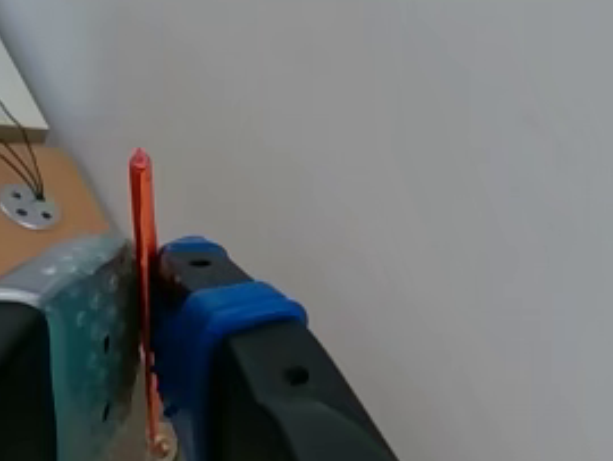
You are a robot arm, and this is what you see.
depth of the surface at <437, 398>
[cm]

74.0 centimeters

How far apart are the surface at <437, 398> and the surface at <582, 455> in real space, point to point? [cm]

12.9 centimeters

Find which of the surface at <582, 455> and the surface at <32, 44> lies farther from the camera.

The surface at <32, 44>

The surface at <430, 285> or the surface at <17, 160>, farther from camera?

The surface at <17, 160>

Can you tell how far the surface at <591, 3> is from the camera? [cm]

65.0 centimeters

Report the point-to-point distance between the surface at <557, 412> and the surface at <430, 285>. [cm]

14.5 centimeters

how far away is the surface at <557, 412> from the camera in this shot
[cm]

66.5 centimeters

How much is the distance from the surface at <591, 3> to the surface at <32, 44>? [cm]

81.1 centimeters

